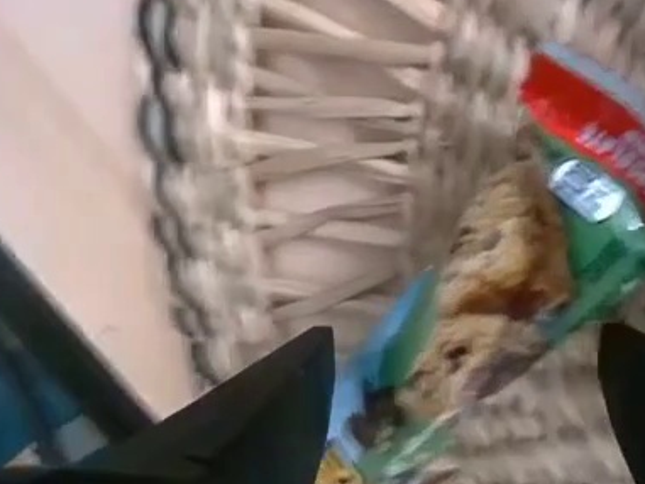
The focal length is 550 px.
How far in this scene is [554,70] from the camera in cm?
8.7

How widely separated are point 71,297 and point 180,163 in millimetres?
54

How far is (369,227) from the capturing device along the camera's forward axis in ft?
0.390

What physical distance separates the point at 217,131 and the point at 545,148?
0.073 meters

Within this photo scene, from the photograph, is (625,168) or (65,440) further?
(65,440)

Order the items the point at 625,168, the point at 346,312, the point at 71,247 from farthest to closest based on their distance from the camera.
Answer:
the point at 71,247
the point at 346,312
the point at 625,168

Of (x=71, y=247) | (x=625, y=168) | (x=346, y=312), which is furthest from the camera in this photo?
(x=71, y=247)

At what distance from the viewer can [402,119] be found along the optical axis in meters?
0.108

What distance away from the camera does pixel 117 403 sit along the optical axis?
16.5 centimetres

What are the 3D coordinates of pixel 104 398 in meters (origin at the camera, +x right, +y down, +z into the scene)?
(-0.060, 0.044, 0.167)

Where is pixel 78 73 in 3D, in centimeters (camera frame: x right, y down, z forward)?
(-5.5, -3.9, 13.9)

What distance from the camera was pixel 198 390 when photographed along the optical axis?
15.1cm

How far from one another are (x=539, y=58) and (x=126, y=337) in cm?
12.5

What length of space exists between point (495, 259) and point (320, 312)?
0.051 m

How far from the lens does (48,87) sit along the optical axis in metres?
0.144

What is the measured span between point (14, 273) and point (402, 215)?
11.4 cm

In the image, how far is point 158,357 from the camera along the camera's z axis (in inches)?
6.08

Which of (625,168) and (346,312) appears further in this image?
(346,312)

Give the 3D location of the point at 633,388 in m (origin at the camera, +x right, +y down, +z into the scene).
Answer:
(0.051, 0.024, 0.083)

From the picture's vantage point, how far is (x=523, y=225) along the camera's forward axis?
0.288 feet

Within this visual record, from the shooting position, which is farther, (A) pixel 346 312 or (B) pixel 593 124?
(A) pixel 346 312

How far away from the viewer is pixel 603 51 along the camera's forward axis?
0.090m

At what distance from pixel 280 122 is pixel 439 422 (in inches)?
2.73
